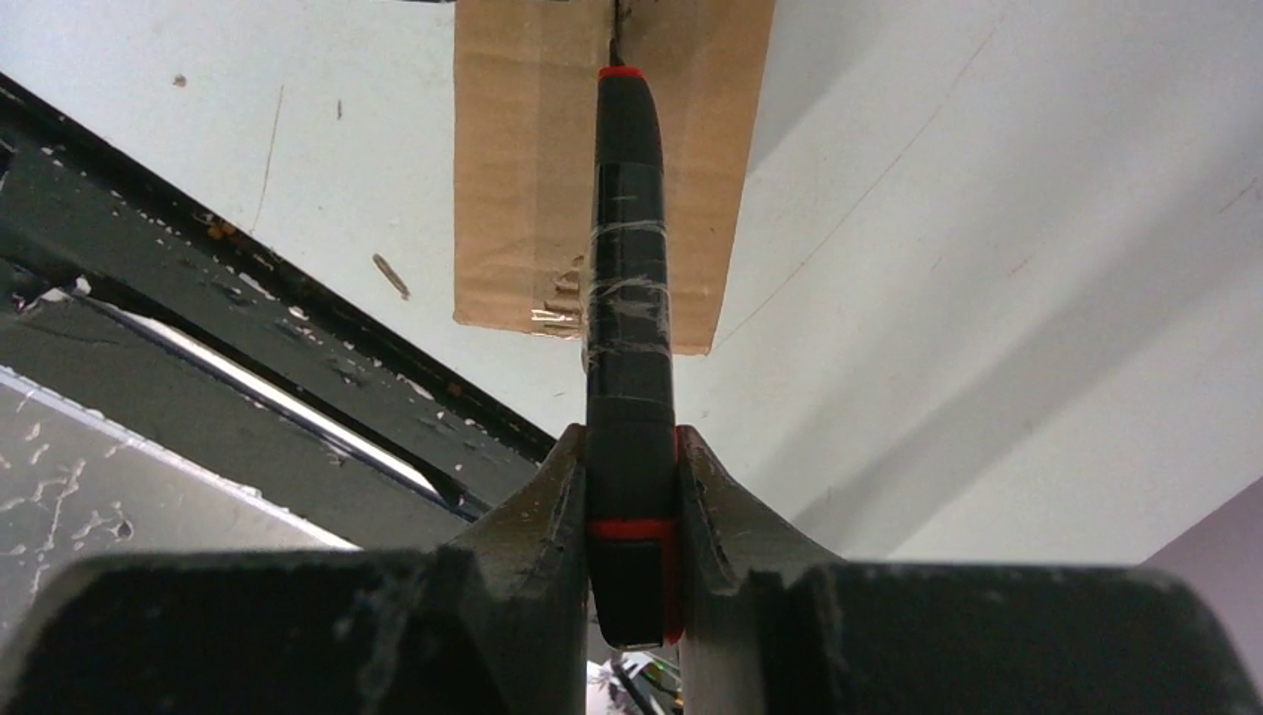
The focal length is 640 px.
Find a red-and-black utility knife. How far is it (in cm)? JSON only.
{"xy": [629, 268], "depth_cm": 13.5}
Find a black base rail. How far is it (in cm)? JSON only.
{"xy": [225, 329], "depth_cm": 34.2}
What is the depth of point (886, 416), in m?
0.431
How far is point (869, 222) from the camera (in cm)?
36.6
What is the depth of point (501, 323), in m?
0.238
